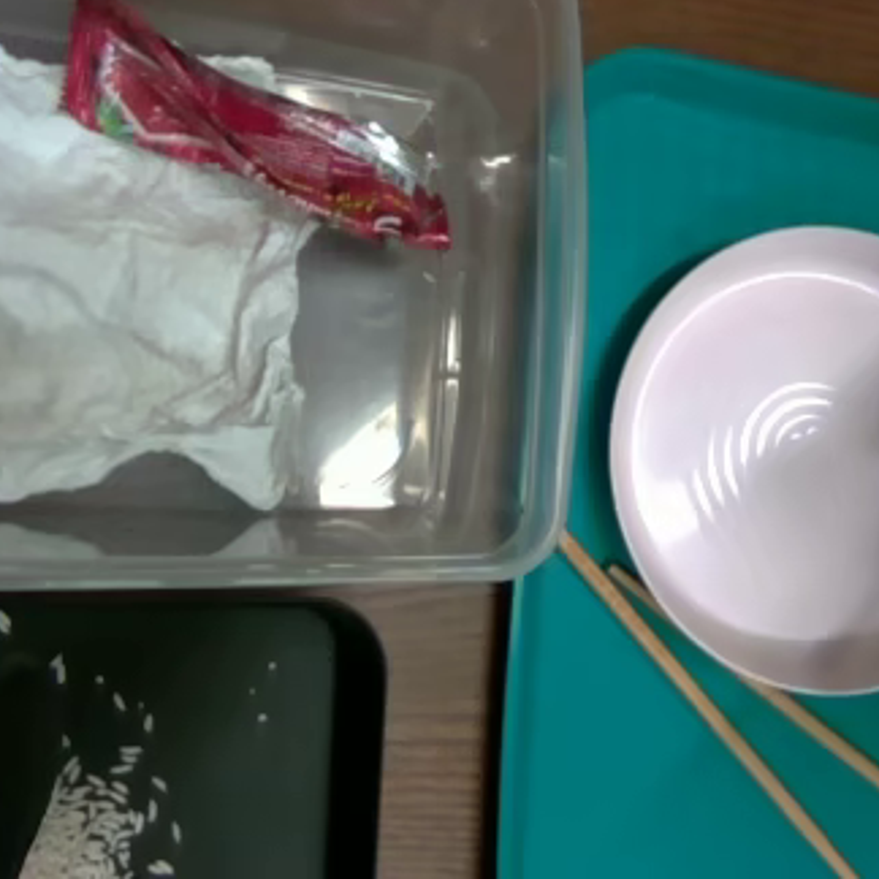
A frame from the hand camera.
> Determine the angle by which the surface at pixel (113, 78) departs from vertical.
58°.
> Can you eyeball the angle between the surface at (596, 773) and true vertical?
89°.
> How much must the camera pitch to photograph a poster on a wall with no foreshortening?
76°.
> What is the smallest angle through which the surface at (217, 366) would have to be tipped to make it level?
14°.
